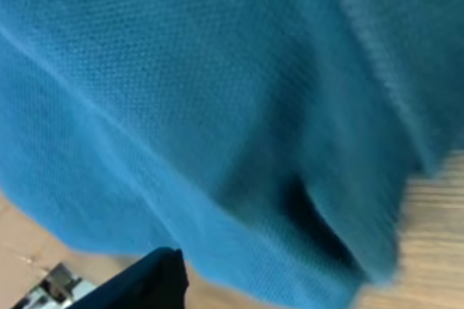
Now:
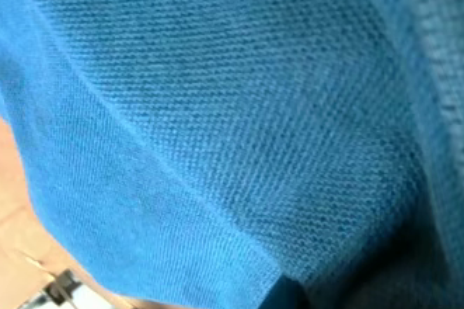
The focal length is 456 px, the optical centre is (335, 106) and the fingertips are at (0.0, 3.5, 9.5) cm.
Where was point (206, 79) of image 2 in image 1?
[107, 9]
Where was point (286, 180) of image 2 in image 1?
[193, 97]
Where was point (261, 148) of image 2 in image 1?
[162, 67]
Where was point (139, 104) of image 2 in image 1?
[50, 40]
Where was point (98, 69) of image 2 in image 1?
[7, 12]
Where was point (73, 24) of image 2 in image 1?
out of view
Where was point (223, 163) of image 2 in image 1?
[133, 87]
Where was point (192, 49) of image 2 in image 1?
out of view
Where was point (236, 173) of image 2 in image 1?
[145, 96]
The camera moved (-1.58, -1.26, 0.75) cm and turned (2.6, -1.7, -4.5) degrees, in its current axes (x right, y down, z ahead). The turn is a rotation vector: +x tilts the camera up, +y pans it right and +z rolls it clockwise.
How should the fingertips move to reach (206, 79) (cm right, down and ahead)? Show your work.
In image 1: (107, 9)
Lens distortion: small
With the camera's turn undone = (107, 9) rotated by (-2.6, 1.7, 4.5) degrees = (133, 15)
Disparity in x = 133 - 206 = -73 px
Pixels from centre = 133 - 335 = -202 px
Depth = (focal length * move right - pixels from centre * move ahead) / disparity = (456 * (-1.58) - (-202) * 0.75) / (-73) = (-720.48 - (-151.5)) / (-73) = -568.98 / (-73) = 7.8 cm
Right of the camera = (x - centre x) * depth / focal length = (206 - 335) * 7.8 / 456 = -2.2 cm
Down from the camera = (y - centre y) * depth / focal length = (79 - 106) * 7.8 / 456 = -0.5 cm
Offset = (right, down, depth) - fingertips = (-2.2, -0.5, 7.8) - (0.0, 3.5, 9.5) = (-2.2, -4.0, -1.7) cm
Would closing now pinch that exact spot? no
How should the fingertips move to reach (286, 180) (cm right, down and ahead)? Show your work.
In image 1: (193, 97)
Lens distortion: small
With the camera's turn undone = (193, 97) rotated by (-2.6, 1.7, 4.5) degrees = (208, 107)
Disparity in x = 208 - 286 = -78 px
Pixels from centre = 208 - 335 = -127 px
Depth = (focal length * move right - pixels from centre * move ahead) / disparity = (456 * (-1.58) - (-127) * 0.75) / (-78) = (-720.48 - (-95.25)) / (-78) = -625.23 / (-78) = 8.0 cm
Right of the camera = (x - centre x) * depth / focal length = (286 - 335) * 8.0 / 456 = -0.9 cm
Down from the camera = (y - centre y) * depth / focal length = (180 - 106) * 8.0 / 456 = 1.3 cm
Offset = (right, down, depth) - fingertips = (-0.9, 1.3, 8.0) - (0.0, 3.5, 9.5) = (-0.9, -2.2, -1.5) cm
Would closing now pinch that exact spot? no
